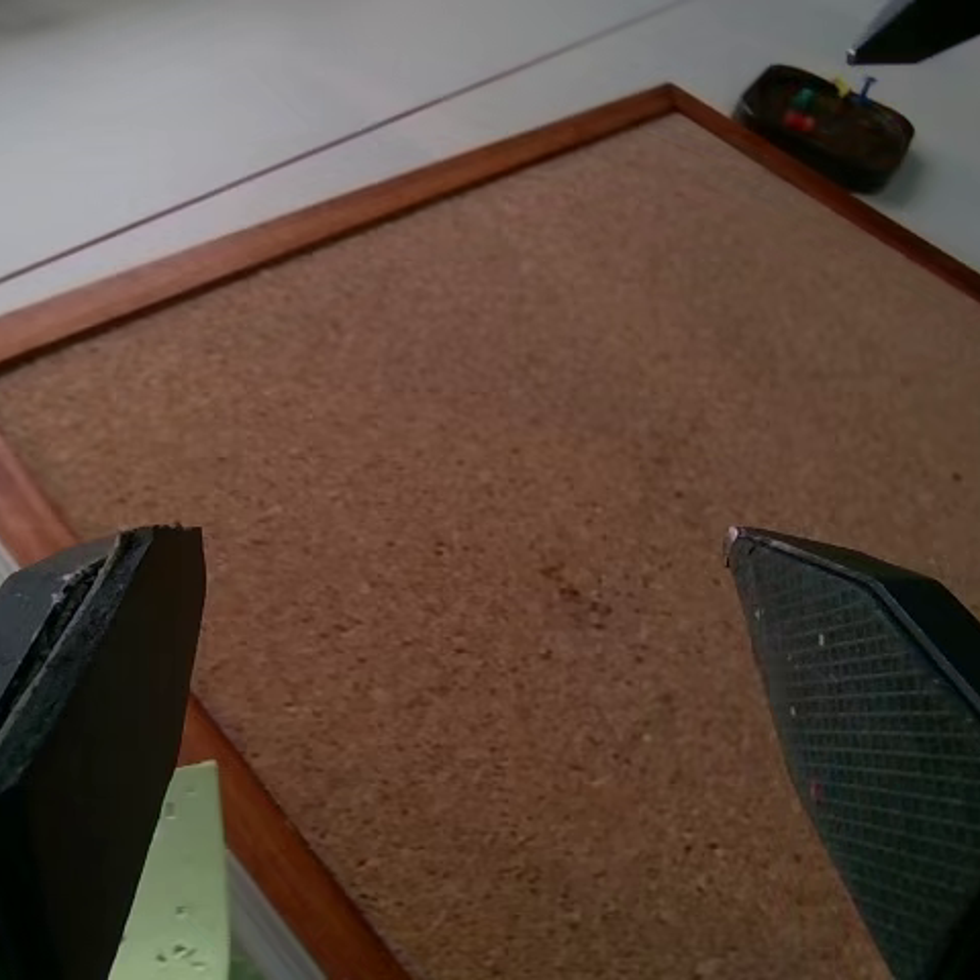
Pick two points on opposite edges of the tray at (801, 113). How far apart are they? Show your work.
Actual size ≈ 8.6 cm
Endpoints: (747, 86), (900, 163)
Size in the image = √((900 - 747)² + (163 - 86)²) = 171 px
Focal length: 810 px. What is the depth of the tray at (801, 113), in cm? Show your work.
Distance = focal length · actual size / size in the image = 810 · 8.6 / 171 = 40.7 cm
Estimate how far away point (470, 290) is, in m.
0.294
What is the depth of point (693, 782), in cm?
19.2
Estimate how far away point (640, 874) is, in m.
0.176
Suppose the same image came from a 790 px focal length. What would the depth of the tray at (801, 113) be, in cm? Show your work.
Distance = focal length · actual size / size in the image = 790 · 8.6 / 171 = 39.7 cm
